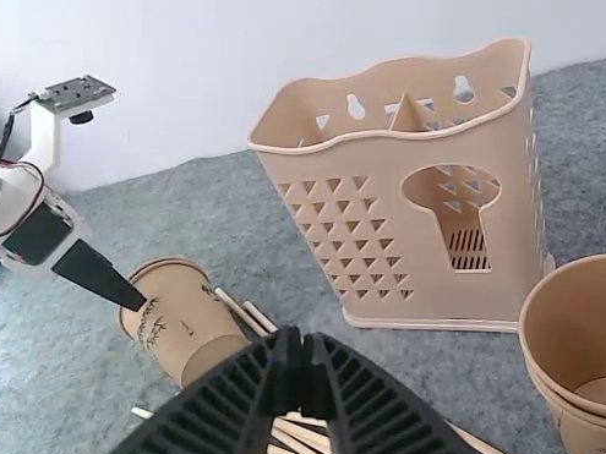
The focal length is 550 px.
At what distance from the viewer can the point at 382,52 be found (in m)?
0.56

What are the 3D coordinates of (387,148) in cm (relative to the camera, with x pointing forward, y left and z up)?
(26.6, -4.1, 3.8)

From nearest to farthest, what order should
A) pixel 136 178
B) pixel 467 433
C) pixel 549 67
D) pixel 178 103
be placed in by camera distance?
1. pixel 467 433
2. pixel 549 67
3. pixel 178 103
4. pixel 136 178

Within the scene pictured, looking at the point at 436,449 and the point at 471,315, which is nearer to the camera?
the point at 436,449

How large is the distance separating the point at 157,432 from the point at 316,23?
51.4 cm

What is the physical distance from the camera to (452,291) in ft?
1.08

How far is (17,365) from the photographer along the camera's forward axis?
51.3 centimetres

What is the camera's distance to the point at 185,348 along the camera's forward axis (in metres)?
0.35

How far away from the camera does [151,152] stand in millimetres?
685

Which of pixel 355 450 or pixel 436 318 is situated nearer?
pixel 355 450

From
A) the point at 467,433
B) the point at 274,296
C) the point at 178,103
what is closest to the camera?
the point at 467,433

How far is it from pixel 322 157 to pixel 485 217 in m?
0.09

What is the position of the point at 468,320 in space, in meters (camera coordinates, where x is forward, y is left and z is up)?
(0.344, -0.106, -0.059)

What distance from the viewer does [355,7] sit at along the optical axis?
1.753ft

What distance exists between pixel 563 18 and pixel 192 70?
1.220 feet

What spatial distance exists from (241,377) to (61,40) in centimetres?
59.6

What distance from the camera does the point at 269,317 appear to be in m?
0.43

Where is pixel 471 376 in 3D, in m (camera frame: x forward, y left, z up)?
(0.323, -0.102, -0.090)

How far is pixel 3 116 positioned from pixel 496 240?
623mm

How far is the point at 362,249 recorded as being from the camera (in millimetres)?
328

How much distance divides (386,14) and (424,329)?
1.052ft

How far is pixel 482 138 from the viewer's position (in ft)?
0.81

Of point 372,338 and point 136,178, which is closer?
point 372,338
